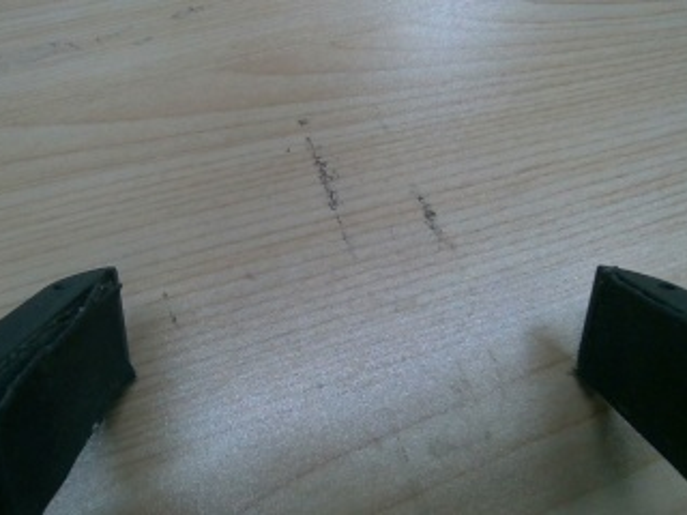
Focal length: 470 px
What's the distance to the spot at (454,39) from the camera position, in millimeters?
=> 143 mm
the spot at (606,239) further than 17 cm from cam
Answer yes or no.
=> no
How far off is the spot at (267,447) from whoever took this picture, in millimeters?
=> 89 mm
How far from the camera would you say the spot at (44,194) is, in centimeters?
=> 11.0 cm
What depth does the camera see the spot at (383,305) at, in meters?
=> 0.104 m
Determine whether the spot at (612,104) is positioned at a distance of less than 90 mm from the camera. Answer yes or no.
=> no
